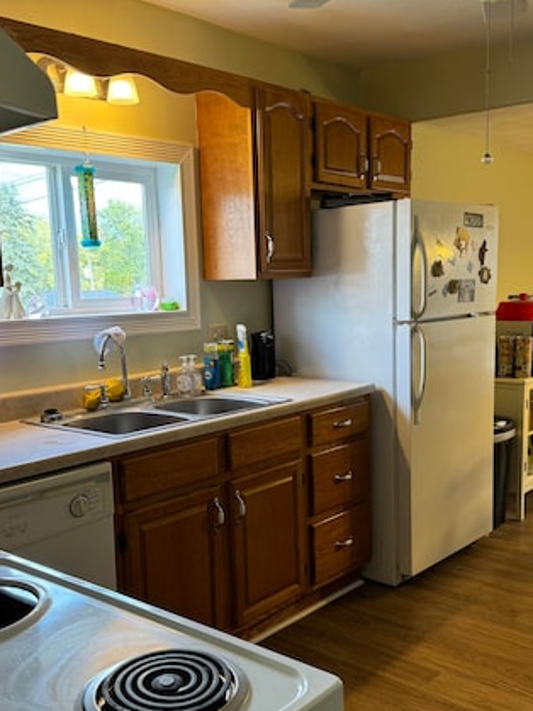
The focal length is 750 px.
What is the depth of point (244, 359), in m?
3.258
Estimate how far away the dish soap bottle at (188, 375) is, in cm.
307.6
